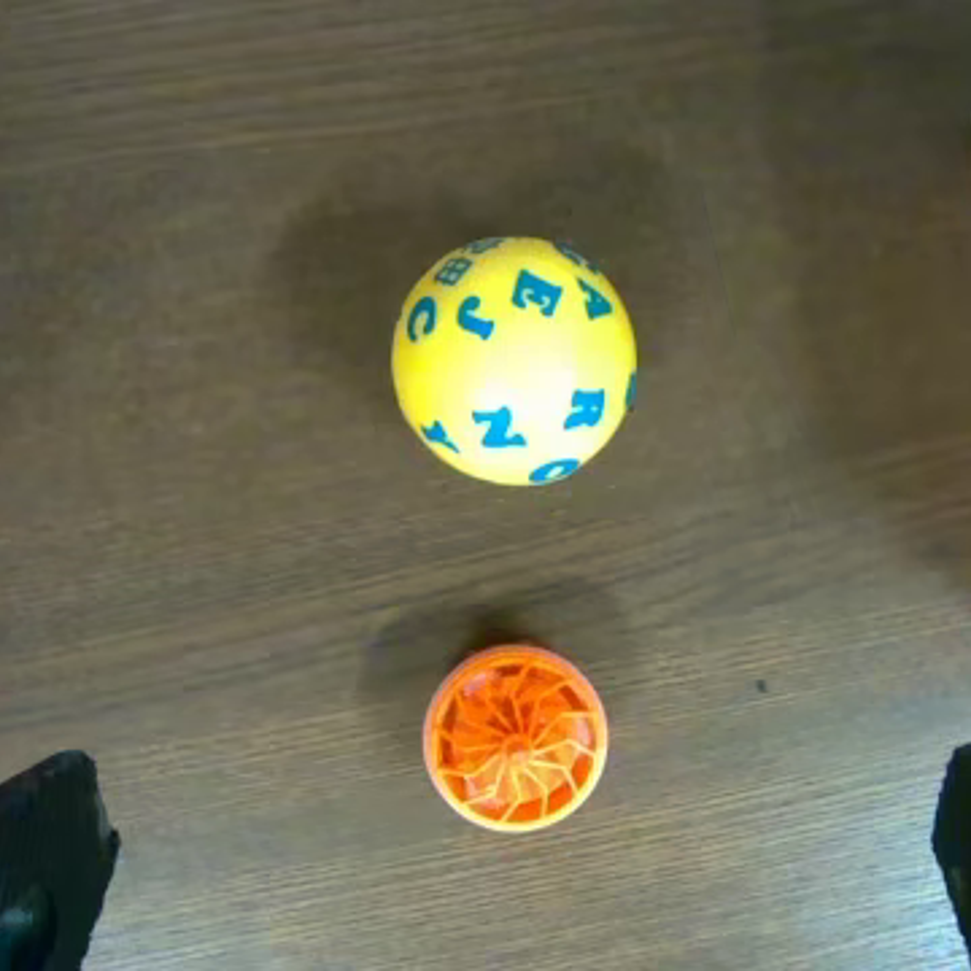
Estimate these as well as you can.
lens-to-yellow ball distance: 8in
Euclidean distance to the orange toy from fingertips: 6in
